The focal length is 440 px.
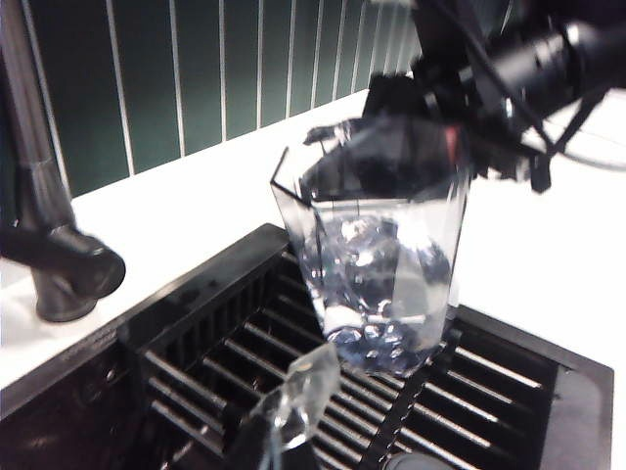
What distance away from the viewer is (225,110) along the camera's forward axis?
60.1cm

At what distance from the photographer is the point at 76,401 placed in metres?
0.356

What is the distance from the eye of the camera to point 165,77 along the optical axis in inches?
19.64

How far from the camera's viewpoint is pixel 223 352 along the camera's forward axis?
1.541 ft

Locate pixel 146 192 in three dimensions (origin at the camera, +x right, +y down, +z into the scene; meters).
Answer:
(-0.204, -0.051, 0.519)

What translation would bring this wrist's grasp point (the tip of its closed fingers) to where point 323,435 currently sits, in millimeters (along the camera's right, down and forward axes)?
(11, 141, 306)

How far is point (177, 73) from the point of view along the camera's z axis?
20.09 inches

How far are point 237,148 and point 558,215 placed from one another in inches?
19.06

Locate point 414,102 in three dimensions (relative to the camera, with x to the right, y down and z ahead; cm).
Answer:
(4.7, -6.8, 22.7)

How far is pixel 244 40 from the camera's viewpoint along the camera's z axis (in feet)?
1.915

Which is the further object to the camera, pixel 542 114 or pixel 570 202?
pixel 570 202

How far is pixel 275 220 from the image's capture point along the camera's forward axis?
57.2 centimetres

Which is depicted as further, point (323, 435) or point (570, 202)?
point (570, 202)

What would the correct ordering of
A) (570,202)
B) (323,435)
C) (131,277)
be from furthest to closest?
(570,202) → (131,277) → (323,435)

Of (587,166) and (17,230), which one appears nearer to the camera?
(17,230)

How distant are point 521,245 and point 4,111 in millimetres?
560

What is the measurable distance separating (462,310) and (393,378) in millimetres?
98

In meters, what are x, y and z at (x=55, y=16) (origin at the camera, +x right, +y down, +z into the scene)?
(-0.226, -0.187, 0.377)

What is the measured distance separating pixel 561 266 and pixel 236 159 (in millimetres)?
455

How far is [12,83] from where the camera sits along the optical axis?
11.46 inches

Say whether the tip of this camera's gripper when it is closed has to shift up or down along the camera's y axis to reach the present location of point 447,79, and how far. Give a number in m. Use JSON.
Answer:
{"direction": "up", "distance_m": 0.121}

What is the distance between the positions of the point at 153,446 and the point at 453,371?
31.7cm

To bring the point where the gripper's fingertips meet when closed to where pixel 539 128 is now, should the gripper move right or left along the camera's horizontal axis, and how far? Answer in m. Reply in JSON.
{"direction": "right", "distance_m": 0.126}

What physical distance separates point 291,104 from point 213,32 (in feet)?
0.699

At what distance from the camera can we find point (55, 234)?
34.2 centimetres

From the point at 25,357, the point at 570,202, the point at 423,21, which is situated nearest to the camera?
the point at 423,21

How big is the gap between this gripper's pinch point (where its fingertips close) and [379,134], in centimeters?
13.3
